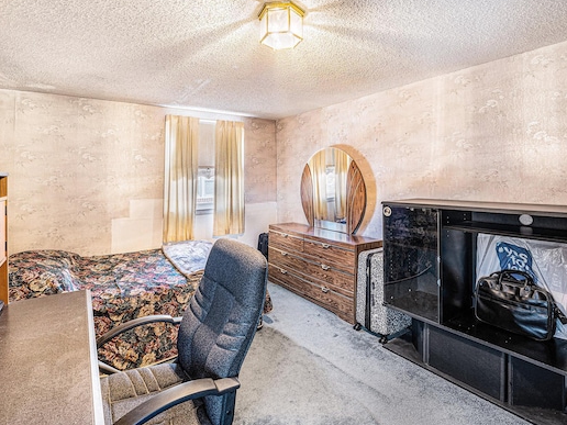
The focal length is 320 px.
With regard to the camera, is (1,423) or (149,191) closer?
(1,423)

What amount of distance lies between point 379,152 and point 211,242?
2379 mm

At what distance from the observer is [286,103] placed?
388 cm

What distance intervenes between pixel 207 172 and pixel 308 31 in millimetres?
2743

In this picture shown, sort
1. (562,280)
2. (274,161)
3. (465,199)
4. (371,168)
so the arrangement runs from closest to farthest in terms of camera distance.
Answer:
(562,280) → (465,199) → (371,168) → (274,161)

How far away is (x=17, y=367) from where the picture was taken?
43.8 inches

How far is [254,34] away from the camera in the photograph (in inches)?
81.8

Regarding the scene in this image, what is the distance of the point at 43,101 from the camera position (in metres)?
3.40

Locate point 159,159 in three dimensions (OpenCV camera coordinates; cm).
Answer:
(-159, -67, 409)

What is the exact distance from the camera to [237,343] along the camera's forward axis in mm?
1269

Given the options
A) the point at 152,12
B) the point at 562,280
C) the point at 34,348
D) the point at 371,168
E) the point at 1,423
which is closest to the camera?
the point at 1,423

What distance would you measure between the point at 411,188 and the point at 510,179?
2.77 feet

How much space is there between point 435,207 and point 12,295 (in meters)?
2.96

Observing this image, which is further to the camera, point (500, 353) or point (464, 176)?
point (464, 176)

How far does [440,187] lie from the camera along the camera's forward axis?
2914 millimetres

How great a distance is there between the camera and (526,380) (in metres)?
2.02

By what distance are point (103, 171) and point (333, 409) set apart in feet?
11.4

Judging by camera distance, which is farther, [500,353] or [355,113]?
[355,113]

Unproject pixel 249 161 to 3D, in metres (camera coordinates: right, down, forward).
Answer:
(-0.50, -0.75, 4.75)

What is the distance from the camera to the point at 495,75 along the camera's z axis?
252cm

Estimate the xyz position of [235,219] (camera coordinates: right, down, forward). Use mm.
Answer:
(-691, 97, 4583)

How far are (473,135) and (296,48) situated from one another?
161 centimetres

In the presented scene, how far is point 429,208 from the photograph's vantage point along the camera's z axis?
96.0 inches
